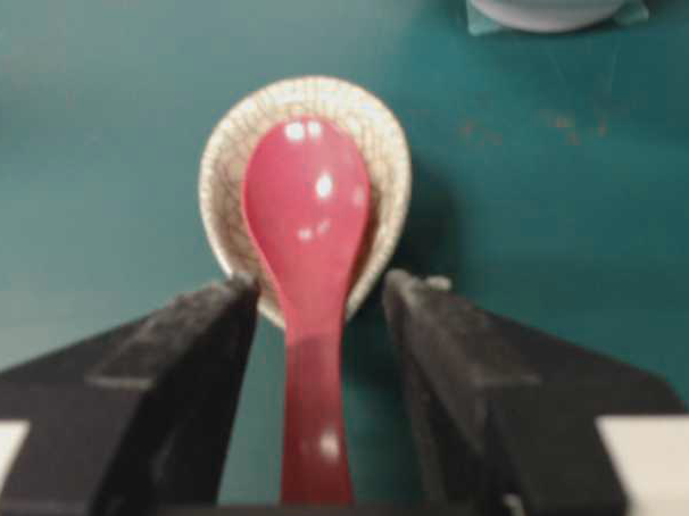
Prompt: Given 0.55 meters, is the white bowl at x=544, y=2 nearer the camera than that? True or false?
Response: True

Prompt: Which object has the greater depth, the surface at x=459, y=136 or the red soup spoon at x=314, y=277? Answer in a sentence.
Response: Of the two, the surface at x=459, y=136 and the red soup spoon at x=314, y=277, the farther is the surface at x=459, y=136.

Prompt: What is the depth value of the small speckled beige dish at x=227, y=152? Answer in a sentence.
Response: The distance from the camera to the small speckled beige dish at x=227, y=152 is 0.246 meters.

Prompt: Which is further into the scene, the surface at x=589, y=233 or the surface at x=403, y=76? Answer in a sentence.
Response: Looking at the surface at x=589, y=233 and the surface at x=403, y=76, the one further back is the surface at x=403, y=76.

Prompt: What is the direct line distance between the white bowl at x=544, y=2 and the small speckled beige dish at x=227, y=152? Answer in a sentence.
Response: The distance from the white bowl at x=544, y=2 to the small speckled beige dish at x=227, y=152 is 0.115 meters.

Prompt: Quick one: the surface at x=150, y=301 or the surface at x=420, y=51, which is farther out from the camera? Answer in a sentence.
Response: Between the surface at x=420, y=51 and the surface at x=150, y=301, the object deeper in the scene is the surface at x=420, y=51.

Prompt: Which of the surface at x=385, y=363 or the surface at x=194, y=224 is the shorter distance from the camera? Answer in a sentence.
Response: In this photo, of the surface at x=385, y=363 and the surface at x=194, y=224, the one closer to the camera is the surface at x=385, y=363.

